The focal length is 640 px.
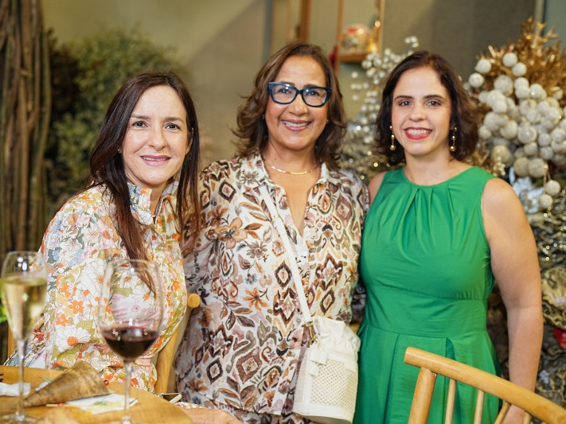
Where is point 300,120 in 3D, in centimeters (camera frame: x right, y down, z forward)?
(6, -32, 224)

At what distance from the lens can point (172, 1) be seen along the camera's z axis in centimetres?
540

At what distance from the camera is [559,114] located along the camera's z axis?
237 centimetres

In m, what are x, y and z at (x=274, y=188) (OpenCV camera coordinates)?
(-0.03, -0.08, 2.20)

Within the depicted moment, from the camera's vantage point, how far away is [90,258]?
5.05ft

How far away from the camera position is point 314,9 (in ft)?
15.4

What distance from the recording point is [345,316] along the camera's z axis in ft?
7.30

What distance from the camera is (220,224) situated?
85.4 inches

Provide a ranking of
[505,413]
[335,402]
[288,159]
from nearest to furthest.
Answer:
[505,413]
[335,402]
[288,159]

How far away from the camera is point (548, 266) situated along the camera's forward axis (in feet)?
8.03

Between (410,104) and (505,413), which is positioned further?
(410,104)

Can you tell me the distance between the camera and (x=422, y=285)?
2068 millimetres

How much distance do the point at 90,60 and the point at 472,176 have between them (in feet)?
10.8

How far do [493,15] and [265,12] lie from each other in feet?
10.4

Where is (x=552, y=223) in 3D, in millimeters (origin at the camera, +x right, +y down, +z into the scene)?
(1022, 45, 2446)

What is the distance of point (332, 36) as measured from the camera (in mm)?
4236

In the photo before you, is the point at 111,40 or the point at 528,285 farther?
the point at 111,40

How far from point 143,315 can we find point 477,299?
1323mm

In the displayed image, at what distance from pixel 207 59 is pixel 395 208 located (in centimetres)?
381

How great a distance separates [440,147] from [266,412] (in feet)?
3.49

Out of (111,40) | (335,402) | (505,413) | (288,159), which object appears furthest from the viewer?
(111,40)

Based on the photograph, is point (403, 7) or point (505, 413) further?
point (403, 7)

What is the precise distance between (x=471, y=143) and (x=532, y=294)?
545 millimetres
